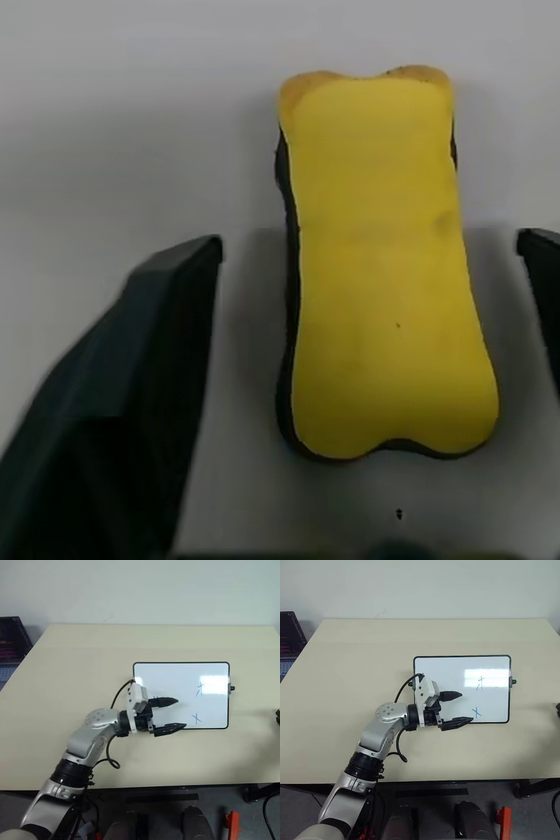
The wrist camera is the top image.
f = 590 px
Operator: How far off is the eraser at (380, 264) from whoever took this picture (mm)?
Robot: 99 mm from the camera.
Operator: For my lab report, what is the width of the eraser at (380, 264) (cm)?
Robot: Somewhere near 3 cm.
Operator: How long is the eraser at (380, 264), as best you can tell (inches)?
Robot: 3 in end to end.
